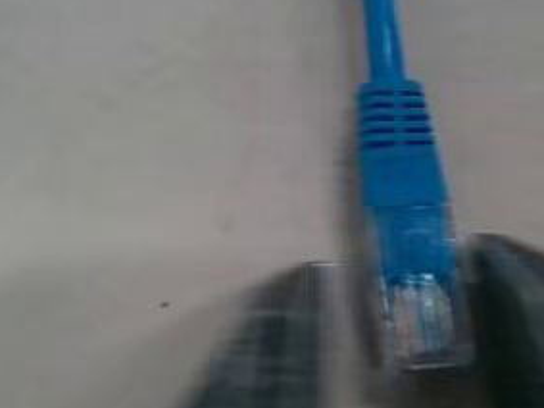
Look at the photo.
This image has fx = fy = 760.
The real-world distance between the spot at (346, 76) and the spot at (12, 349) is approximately sixty-five millimetres.
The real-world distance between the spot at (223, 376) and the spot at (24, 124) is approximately sixty-eight millimetres.
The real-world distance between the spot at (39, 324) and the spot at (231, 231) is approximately thirty millimetres.
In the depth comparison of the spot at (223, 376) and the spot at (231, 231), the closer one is the spot at (223, 376).
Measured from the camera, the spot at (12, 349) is one hundred seven millimetres away.
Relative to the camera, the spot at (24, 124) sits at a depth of one hundred twenty-seven millimetres.
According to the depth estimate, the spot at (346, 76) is one hundred twenty-two millimetres from the camera.
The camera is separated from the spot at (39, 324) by one hundred eight millimetres.
